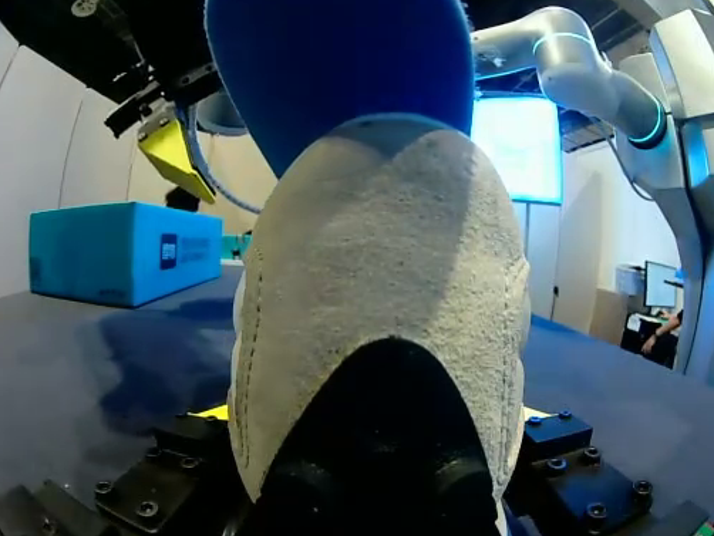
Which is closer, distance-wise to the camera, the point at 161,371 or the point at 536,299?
the point at 161,371

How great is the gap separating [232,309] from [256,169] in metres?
2.399

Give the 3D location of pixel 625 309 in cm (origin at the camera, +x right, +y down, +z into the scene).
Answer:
(243.3, 33.9, 191.2)

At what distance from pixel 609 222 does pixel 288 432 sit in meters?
3.375

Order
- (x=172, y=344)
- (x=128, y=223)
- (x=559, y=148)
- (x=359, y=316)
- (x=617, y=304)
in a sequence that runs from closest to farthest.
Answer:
(x=359, y=316) < (x=172, y=344) < (x=128, y=223) < (x=559, y=148) < (x=617, y=304)

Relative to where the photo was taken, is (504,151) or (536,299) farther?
(536,299)

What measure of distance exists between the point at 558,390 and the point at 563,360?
87 mm

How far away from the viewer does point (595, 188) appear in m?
2.261

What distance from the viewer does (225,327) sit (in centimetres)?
30.3

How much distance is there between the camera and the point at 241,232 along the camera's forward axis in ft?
8.188

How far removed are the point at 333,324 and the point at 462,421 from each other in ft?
0.095

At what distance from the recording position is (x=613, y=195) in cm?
215.5

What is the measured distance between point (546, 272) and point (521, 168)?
46.19 inches

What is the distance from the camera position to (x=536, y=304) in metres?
2.184

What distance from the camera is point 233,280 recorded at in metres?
0.623

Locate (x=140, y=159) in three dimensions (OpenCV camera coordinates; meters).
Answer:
(-1.878, -0.952, 1.977)

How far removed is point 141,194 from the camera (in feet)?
6.722

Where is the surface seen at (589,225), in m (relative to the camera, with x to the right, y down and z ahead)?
(2.253, -0.456, 2.278)

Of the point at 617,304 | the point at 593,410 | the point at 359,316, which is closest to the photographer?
the point at 359,316

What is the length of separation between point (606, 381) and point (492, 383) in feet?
0.834

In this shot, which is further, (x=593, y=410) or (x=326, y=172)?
(x=593, y=410)

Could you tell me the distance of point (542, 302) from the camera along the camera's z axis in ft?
7.160

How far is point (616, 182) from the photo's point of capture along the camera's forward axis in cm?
211.4
